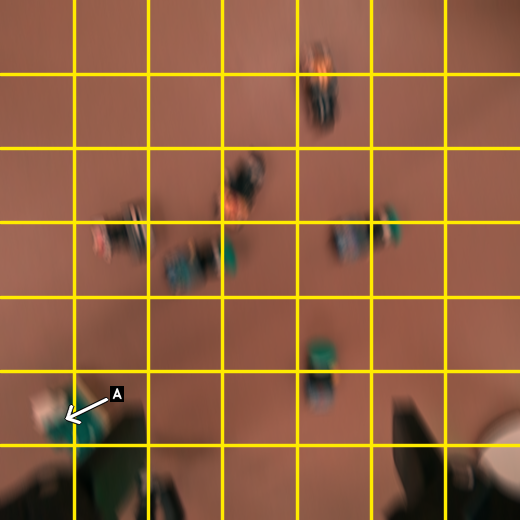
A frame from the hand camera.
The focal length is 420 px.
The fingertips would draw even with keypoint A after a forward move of 31 cm.
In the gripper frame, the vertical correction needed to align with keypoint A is 16 cm down.
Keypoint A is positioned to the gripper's left.
